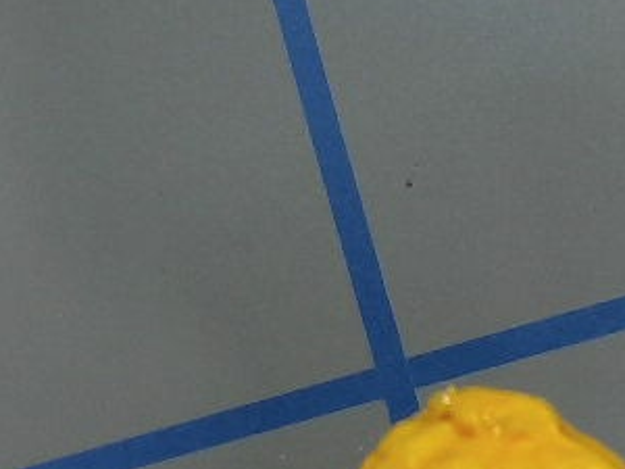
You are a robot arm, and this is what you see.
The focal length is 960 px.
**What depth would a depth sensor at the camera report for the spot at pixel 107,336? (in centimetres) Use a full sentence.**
By my estimate, the spot at pixel 107,336 is 32.2 cm from the camera.

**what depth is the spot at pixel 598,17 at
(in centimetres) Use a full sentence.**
The spot at pixel 598,17 is at a depth of 29.5 cm.

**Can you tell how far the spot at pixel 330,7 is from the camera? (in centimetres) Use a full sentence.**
The camera depth at the spot at pixel 330,7 is 31.1 cm.

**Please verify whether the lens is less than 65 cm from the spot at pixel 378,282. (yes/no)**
yes

